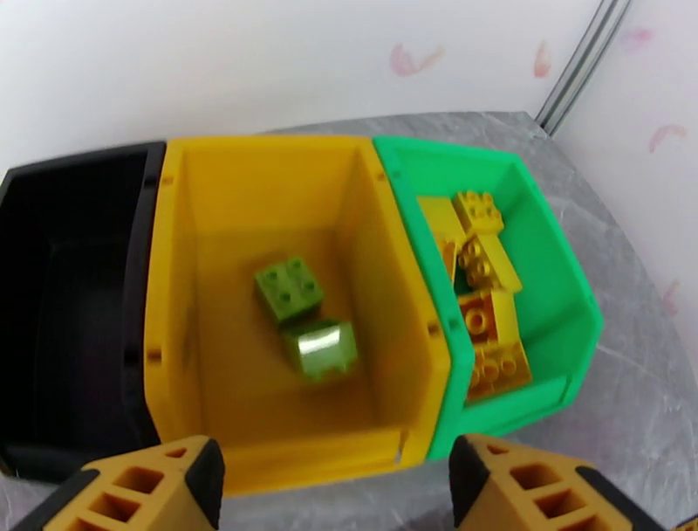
Input: Which would be closer to the fingertips, the green container seen at x=558, y=312 or the black container seen at x=76, y=214?
1. the black container 2. the green container
Output: 2.
Input: The gripper should point straight at the yellow container seen at x=245, y=203. How far must it move in each in-plane direction?
1. left 61 mm, up 19 mm 2. right 61 mm, up 19 mm
Output: 1.
Input: If the gripper moves 90 mm in the direction it points, is it still short of the yellow container seen at x=245, y=203, or not?
1. Yes 2. No
Output: 1.
